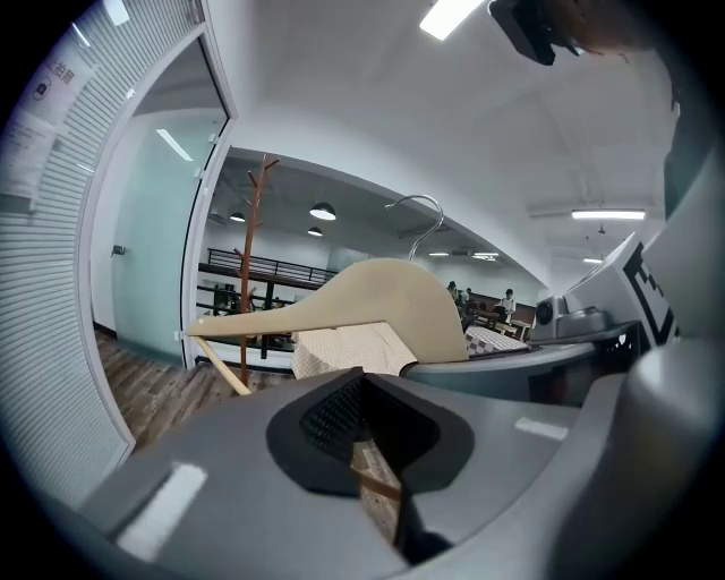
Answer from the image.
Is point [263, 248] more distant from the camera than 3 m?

yes

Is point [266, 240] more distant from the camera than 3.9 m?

yes

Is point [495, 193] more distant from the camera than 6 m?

no

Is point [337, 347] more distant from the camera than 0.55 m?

yes

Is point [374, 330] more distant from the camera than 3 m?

no

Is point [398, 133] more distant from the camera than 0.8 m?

yes

